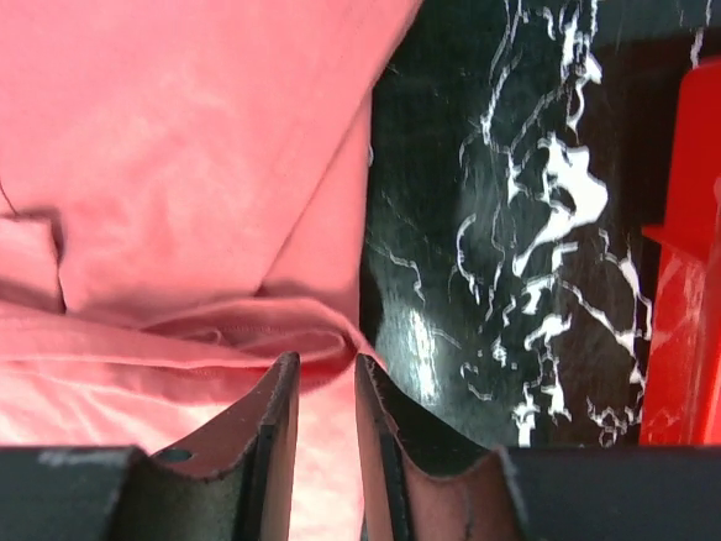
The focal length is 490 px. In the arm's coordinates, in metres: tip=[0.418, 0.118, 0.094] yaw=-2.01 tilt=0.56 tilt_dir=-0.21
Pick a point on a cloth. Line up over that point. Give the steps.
Cloth: pixel (148, 166)
Spot straight below the gripper: (349, 293)
Gap right in the image: about -0.087 m
Gap up in the image: about 0.055 m
Image right, in the arm's axes = (cos(yaw), sin(yaw)) = (cos(-2.01), sin(-2.01)) = (-0.425, -0.905)
Image up, in the arm's axes = (-sin(yaw), cos(yaw)) = (0.905, -0.425)
Move = gap right * image right + gap up * image up = -0.087 * (-0.425, -0.905) + 0.055 * (0.905, -0.425) = (0.087, 0.055) m
Target = tip + move = (0.418, 0.118) + (0.087, 0.055) = (0.505, 0.173) m
Length of the move = sqrt(0.087^2 + 0.055^2) = 0.103 m
Lined up already (within 0.02 m)? 0.103 >= 0.02, so no
